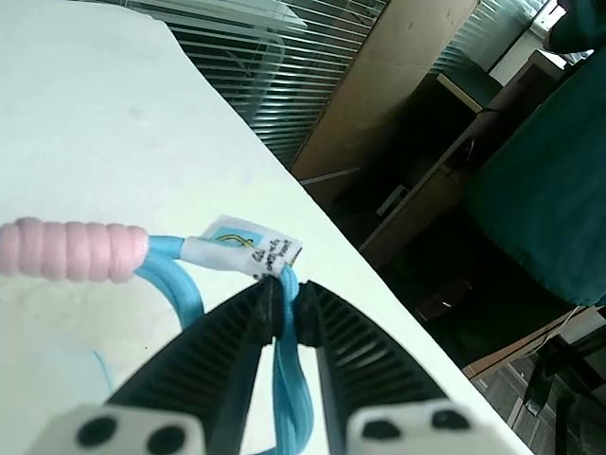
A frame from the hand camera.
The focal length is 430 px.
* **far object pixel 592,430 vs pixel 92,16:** Pixel 592,430.
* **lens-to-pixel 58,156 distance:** 37.7 cm.
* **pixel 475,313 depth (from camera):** 103.1 cm.
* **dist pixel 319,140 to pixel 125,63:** 98.4 cm.
